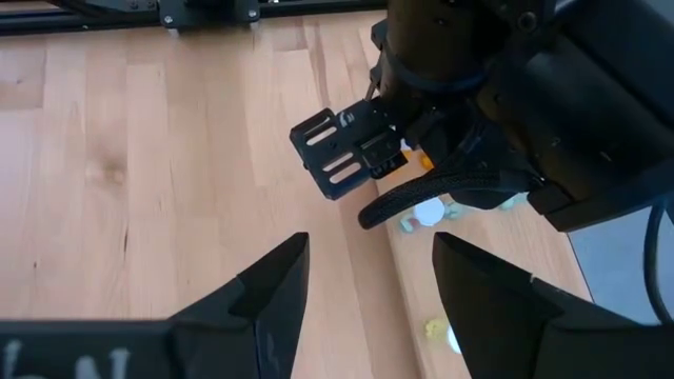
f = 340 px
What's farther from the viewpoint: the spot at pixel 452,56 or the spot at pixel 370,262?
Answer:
The spot at pixel 370,262
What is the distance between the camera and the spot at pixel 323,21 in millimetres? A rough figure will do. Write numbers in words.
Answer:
Four hundred eighty-six millimetres
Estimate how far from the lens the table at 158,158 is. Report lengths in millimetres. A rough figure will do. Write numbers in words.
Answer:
Three hundred ninety-nine millimetres
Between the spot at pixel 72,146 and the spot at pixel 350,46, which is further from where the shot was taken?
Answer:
The spot at pixel 350,46
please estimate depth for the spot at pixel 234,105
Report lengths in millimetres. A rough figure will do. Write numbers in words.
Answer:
Four hundred thirty-one millimetres
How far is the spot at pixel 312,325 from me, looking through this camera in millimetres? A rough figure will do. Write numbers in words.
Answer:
Three hundred sixty-two millimetres
